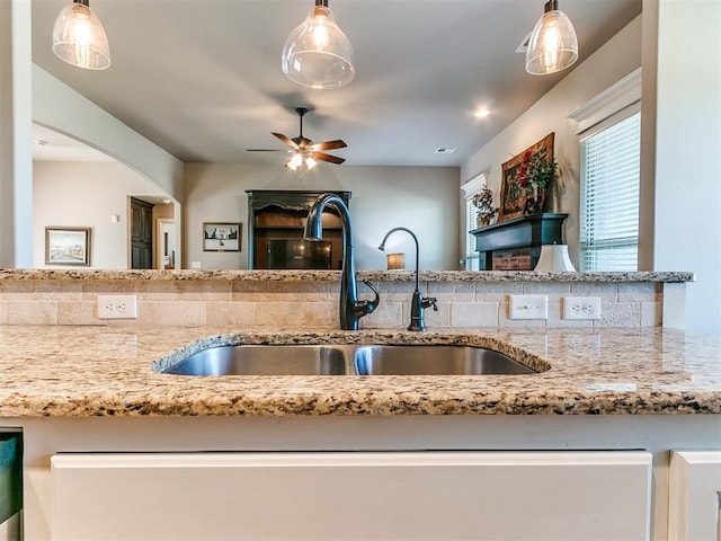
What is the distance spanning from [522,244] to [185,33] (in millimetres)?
2855

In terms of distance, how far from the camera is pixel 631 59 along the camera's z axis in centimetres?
221

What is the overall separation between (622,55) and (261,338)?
2697 millimetres

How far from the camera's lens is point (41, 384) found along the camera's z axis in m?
0.55

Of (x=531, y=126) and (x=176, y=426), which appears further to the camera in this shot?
(x=531, y=126)

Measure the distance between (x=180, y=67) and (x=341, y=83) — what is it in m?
1.98

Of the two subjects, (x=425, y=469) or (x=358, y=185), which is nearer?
(x=425, y=469)

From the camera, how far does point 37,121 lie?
2.73 meters

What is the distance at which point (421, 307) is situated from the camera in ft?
3.69

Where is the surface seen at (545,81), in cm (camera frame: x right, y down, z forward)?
(147, -150, 299)

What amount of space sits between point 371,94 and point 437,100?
0.62m

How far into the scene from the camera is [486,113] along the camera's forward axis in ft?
11.9

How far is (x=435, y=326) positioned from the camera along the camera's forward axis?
1.19 m

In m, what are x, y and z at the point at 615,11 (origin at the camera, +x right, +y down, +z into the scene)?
(1.46, -1.48, 2.15)

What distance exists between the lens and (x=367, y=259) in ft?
18.1

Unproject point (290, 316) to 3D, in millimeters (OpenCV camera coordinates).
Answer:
(-223, 145, 1191)

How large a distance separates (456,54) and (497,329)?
2295mm

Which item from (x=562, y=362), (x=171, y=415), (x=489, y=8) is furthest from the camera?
(x=489, y=8)

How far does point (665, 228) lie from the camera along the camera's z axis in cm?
128

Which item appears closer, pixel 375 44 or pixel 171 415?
pixel 171 415

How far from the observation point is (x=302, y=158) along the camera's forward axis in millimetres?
3711

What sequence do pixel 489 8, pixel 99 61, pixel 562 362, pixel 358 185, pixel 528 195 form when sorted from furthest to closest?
pixel 358 185, pixel 528 195, pixel 489 8, pixel 99 61, pixel 562 362

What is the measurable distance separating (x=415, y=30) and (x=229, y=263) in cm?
414
